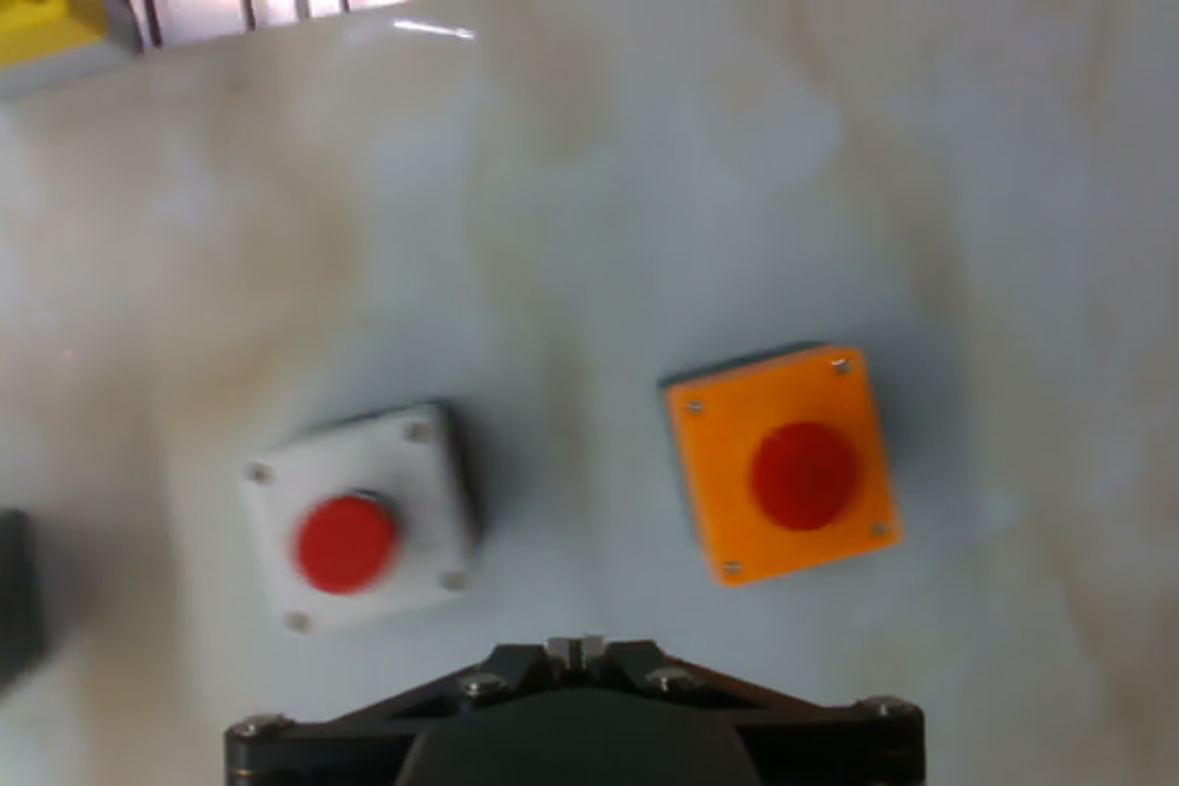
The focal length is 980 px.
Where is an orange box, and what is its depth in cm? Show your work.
Location: (773, 413)
Edge pixels: (684, 486), (881, 437)
Size in the image = √((881 - 684)² + (486 - 437)²) = 203 px
Actual size ≈ 7.2 cm
Distance = focal length × actual size / size in the image = 980 × 7.2 / 203 = 34.8 cm
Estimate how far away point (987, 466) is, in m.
0.420
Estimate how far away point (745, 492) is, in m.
0.346
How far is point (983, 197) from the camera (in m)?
0.416
